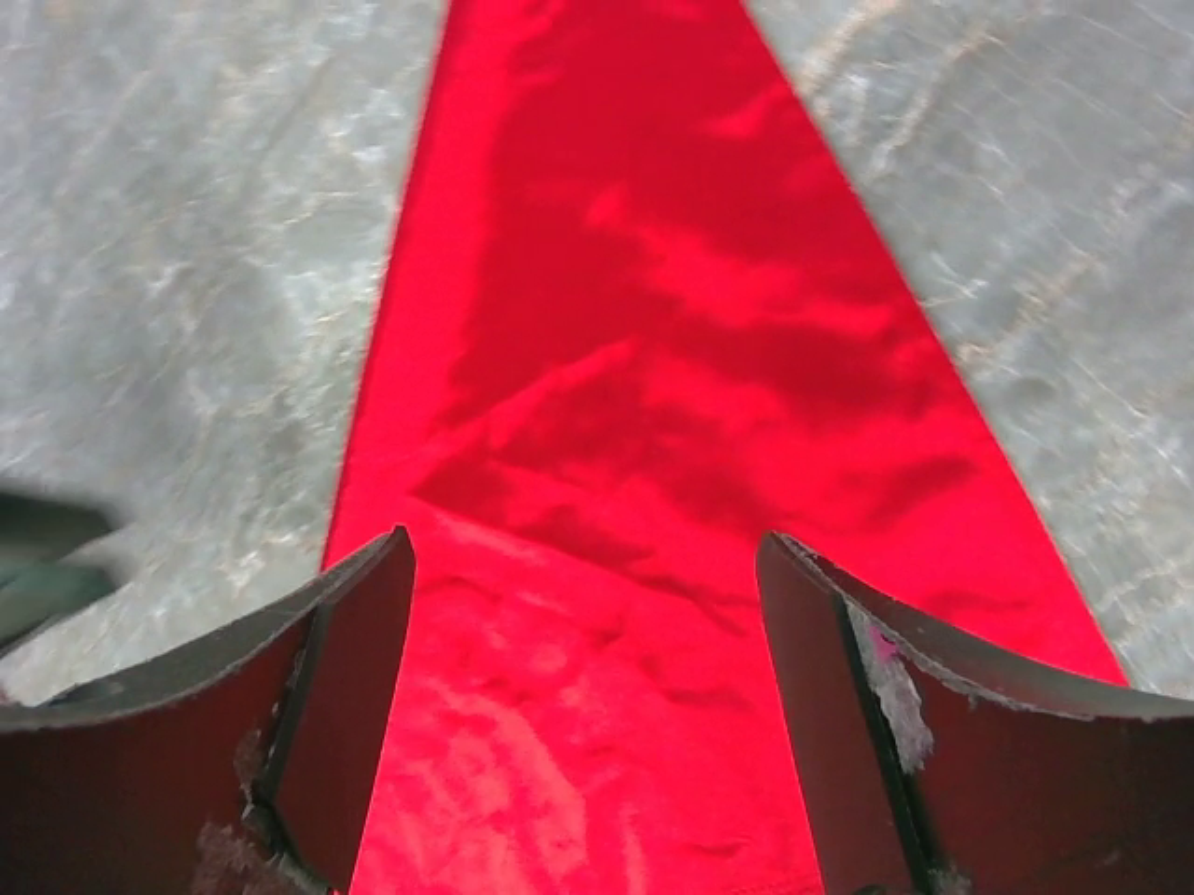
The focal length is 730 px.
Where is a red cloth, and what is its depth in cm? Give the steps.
Pixel: (657, 353)
Edges: (349, 447), (997, 447)
Size in the image = 997 − 349 = 648 px
True size ≈ 26.1 cm
Depth = focal length × true size / size in the image = 730 × 26.1 / 648 = 29.4 cm
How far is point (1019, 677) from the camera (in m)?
0.077
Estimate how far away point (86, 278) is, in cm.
39.2
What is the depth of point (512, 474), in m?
0.303
